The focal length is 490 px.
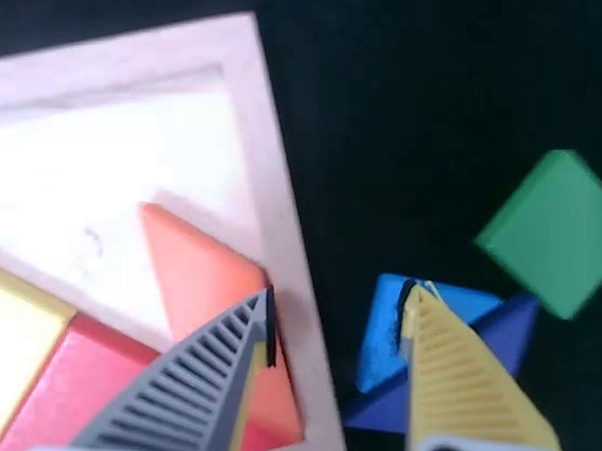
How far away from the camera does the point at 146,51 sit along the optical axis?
0.382 feet

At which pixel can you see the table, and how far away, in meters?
[419,85], 0.133 meters

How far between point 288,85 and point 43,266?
7.8 cm

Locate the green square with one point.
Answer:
(559, 227)

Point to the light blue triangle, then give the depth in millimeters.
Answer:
[465,304], 137 millimeters

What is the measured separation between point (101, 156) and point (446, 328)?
3.62 inches

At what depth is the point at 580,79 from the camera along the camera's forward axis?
0.14 metres

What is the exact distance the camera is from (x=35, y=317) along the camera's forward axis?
0.12 meters

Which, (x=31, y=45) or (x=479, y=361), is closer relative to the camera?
(x=479, y=361)

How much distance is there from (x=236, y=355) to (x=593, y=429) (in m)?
0.13

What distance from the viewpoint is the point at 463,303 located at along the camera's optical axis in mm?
137

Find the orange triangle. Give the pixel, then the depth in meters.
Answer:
(199,269), 0.126 meters

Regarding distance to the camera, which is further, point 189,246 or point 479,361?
point 189,246

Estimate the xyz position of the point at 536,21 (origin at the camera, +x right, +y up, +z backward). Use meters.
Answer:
(0.064, 0.055, -0.135)

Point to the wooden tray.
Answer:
(269,182)

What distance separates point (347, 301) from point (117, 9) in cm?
9.6

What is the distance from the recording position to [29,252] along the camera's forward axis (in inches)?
4.89

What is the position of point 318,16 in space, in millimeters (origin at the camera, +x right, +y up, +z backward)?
(4, 53, -127)

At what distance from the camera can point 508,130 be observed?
13.9 centimetres

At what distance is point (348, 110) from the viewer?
132 millimetres

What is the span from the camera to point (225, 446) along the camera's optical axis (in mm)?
86
